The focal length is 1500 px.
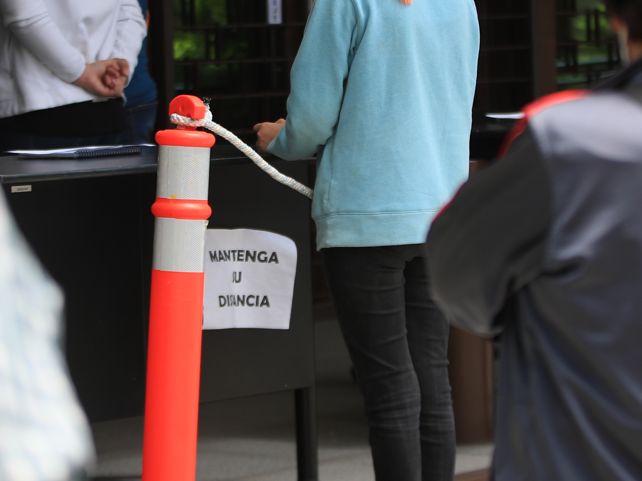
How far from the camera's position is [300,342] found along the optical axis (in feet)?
14.1

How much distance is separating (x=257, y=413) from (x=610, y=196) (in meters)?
3.99

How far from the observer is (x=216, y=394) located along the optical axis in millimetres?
4126

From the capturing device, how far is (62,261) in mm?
3847

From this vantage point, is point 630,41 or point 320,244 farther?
point 320,244

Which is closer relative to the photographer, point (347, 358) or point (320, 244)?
point (320, 244)

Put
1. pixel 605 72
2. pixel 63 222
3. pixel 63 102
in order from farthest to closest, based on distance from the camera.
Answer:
pixel 605 72 → pixel 63 102 → pixel 63 222

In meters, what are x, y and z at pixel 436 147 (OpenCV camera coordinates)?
(0.28, -0.23, 3.66)

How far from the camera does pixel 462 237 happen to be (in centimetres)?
179

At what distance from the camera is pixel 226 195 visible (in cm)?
409

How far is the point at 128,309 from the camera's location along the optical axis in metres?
3.98

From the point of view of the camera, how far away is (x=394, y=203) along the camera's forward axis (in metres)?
3.57

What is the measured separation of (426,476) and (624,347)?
7.37ft

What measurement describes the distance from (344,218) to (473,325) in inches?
68.6

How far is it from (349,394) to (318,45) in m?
2.50

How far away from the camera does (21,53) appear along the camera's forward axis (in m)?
4.51

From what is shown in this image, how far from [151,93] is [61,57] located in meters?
0.82

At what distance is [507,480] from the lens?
73.7 inches

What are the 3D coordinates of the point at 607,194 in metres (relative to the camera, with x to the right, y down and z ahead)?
(0.32, -0.05, 1.69)

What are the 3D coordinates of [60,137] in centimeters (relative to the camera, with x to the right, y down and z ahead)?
(-80, -32, 461)

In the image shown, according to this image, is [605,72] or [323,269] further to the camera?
[605,72]

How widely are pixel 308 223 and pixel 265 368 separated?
0.43 m

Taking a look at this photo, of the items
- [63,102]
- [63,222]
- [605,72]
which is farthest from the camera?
[605,72]
